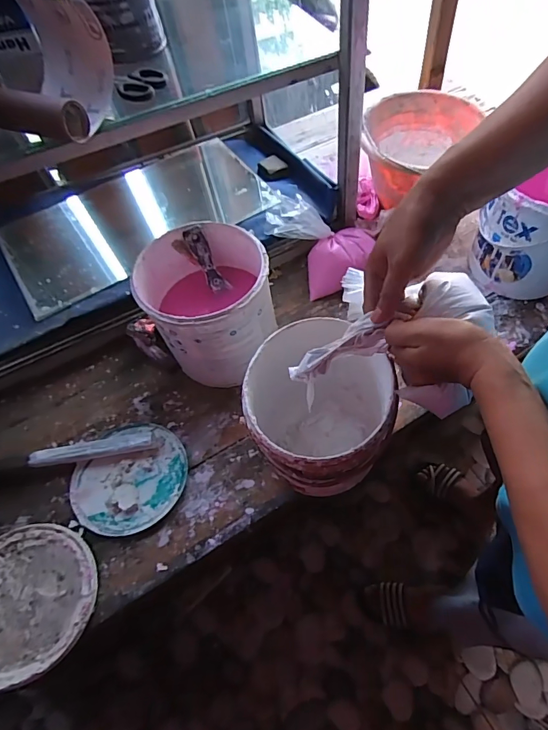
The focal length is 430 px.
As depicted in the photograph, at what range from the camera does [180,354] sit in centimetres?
64.7

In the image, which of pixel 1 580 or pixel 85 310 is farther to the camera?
pixel 85 310

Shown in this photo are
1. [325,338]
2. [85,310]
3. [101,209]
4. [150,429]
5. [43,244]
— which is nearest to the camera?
[325,338]

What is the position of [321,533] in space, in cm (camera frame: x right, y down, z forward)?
(14.8, 50.4, 124.3)

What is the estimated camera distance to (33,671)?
1.771ft

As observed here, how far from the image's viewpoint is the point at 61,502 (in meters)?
0.653

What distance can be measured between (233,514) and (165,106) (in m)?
0.546

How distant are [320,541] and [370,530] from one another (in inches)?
5.93

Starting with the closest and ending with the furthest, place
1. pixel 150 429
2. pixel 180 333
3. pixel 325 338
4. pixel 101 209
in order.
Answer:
pixel 325 338
pixel 180 333
pixel 150 429
pixel 101 209

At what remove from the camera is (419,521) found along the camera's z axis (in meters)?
1.203

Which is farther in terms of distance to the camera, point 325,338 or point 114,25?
point 114,25

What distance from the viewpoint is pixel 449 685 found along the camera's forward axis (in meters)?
1.029

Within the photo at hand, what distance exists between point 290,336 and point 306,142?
0.725 metres

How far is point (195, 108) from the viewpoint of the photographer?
1.908ft

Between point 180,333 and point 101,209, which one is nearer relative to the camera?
point 180,333

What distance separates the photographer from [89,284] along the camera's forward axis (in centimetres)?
81.4

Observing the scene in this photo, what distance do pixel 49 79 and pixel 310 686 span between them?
1.335m

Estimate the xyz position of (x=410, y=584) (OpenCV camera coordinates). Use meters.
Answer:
(0.393, 0.625, 1.151)

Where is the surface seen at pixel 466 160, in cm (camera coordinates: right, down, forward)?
(17.1, -17.9, 35.7)

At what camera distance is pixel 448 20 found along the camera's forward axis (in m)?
0.938

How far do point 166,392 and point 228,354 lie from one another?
5.99 inches

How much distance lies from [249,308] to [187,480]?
27.0 cm

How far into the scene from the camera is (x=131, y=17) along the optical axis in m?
0.595
